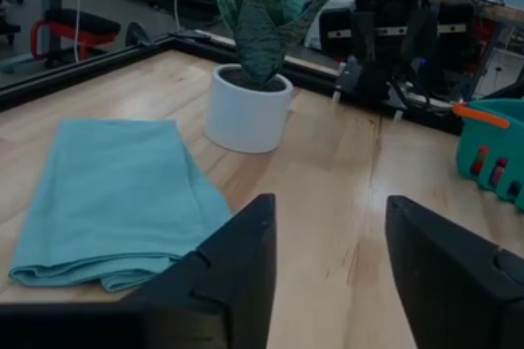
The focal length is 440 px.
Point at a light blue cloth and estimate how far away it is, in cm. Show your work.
Pixel: (129, 206)
Edge pixels: (32, 202), (227, 208)
Size in the image = √((227 - 32)² + (208 - 202)²) = 195 px
Actual size ≈ 14.9 cm
Distance from the camera = focal length × actual size / size in the image = 440 × 14.9 / 195 = 33.6 cm
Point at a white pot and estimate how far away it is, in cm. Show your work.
Pixel: (245, 117)
Edge pixels: (209, 101), (285, 119)
Size in the image = √((285 - 209)² + (119 - 101)²) = 78 px
Actual size ≈ 8.8 cm
Distance from the camera = focal length × actual size / size in the image = 440 × 8.8 / 78 = 49.6 cm
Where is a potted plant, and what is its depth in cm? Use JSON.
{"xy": [267, 16], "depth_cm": 42.5}
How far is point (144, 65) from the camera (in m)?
0.679
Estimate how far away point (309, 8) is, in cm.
43.4
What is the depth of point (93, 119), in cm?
45.6
